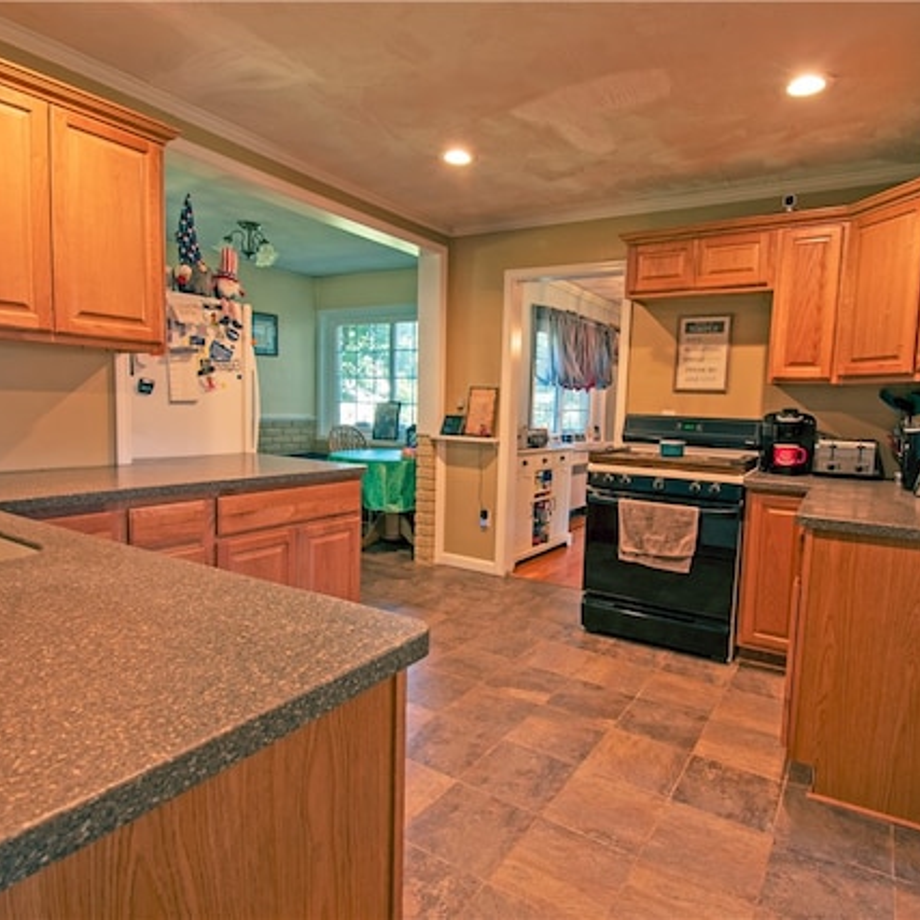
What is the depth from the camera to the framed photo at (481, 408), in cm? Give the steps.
Opposite edges: (482, 385), (479, 437)
Physical size parallel to the image plane ≈ 36.7 cm
Size in the image = √((482 - 479)² + (437 - 385)²) = 52 px
Focal length ≈ 620 px
Depth = focal length × physical size / size in the image = 620 × 36.7 / 52 = 437.6 cm
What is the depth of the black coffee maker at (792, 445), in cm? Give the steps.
Opposite edges: (790, 408), (790, 475)
Physical size parallel to the image plane ≈ 34.1 cm
Size in the image = 475 - 408 = 67 px
Depth = focal length × physical size / size in the image = 620 × 34.1 / 67 = 315.6 cm
